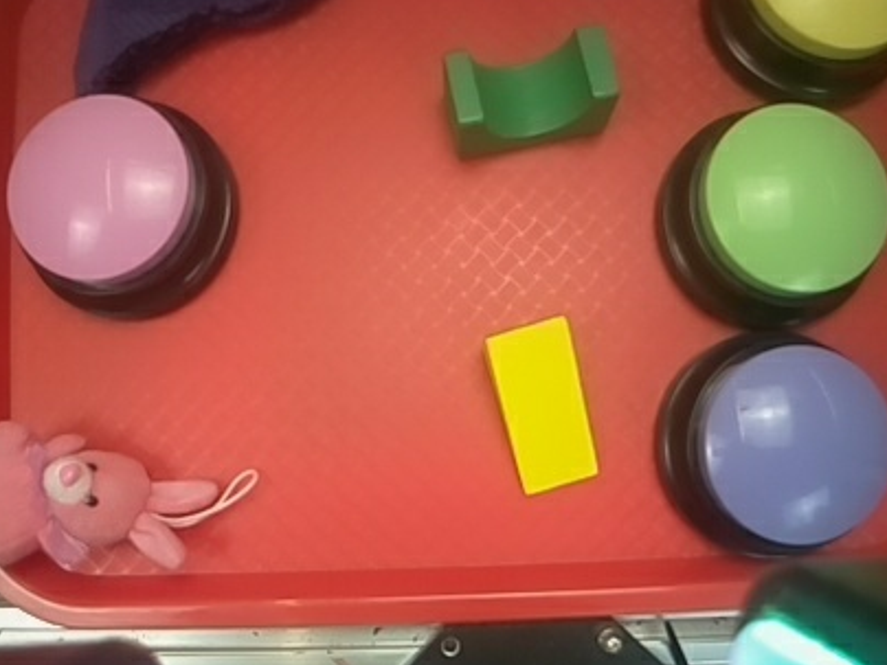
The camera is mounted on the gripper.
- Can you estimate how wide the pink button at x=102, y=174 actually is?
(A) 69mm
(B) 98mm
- (A)
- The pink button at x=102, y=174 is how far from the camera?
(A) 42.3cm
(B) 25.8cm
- (B)
